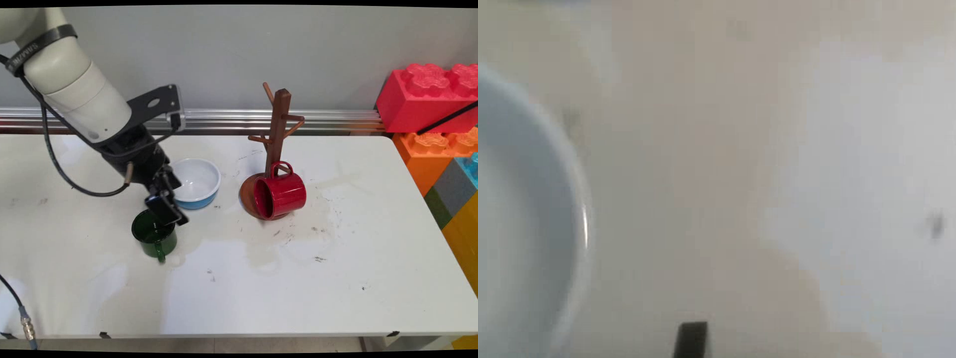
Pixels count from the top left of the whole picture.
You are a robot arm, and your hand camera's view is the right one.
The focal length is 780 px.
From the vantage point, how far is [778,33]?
0.382m

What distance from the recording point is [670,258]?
1.212ft

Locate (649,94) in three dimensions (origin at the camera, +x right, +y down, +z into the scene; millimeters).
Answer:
(-33, -41, 379)

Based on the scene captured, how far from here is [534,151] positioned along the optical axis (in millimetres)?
326

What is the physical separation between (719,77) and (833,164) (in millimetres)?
69

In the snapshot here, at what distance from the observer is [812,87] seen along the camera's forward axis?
0.379 meters

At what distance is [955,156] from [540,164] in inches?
7.59

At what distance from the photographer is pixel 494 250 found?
0.366 meters

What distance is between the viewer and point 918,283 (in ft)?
1.206

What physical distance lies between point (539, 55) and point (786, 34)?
0.118 m

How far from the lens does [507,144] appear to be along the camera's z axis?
33.9 centimetres

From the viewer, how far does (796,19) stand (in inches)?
15.06

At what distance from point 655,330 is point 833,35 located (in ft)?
0.541

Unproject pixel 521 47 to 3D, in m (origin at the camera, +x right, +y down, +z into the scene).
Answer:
(-0.093, -0.063, 0.381)

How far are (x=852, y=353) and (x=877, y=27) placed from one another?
157 millimetres

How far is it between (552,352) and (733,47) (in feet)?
0.540

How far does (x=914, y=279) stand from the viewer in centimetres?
36.8

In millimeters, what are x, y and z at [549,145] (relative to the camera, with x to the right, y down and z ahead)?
(-65, -13, 309)
